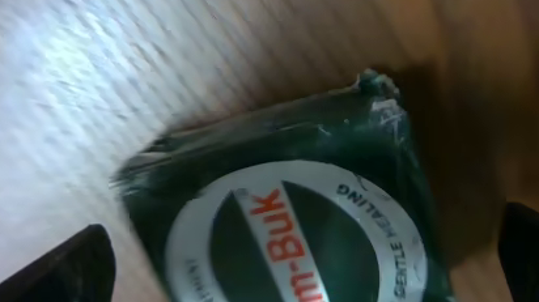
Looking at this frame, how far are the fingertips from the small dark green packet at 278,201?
1.8 centimeters.
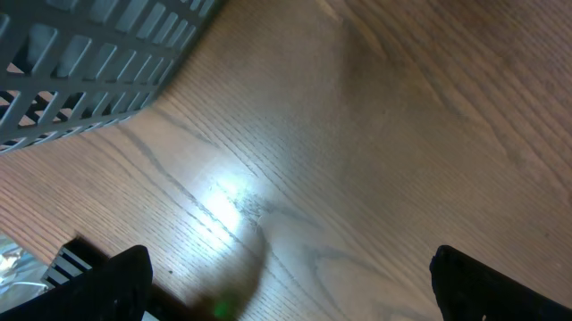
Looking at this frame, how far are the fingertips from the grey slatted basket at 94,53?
16.3 centimeters.
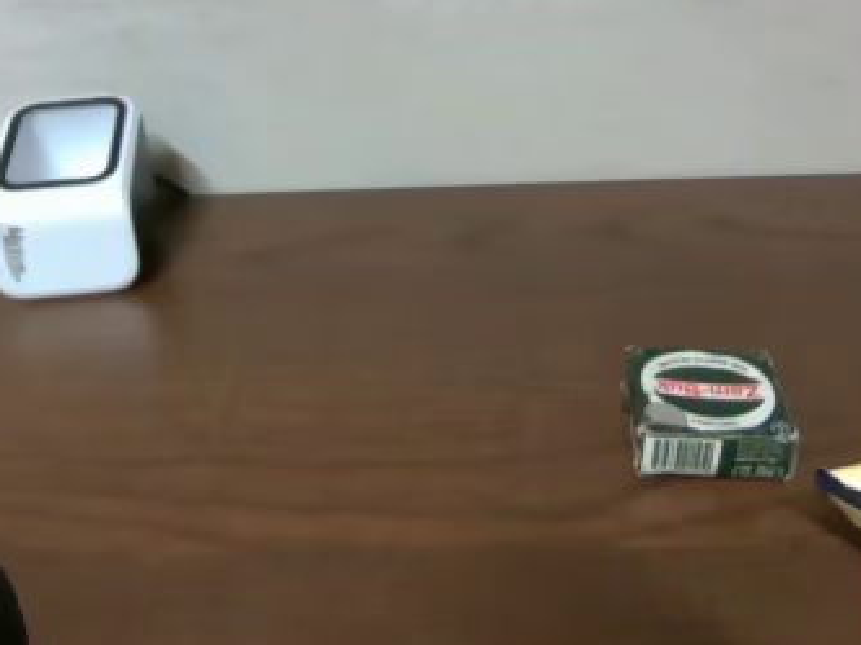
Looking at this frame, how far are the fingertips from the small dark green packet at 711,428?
26.9 centimeters.
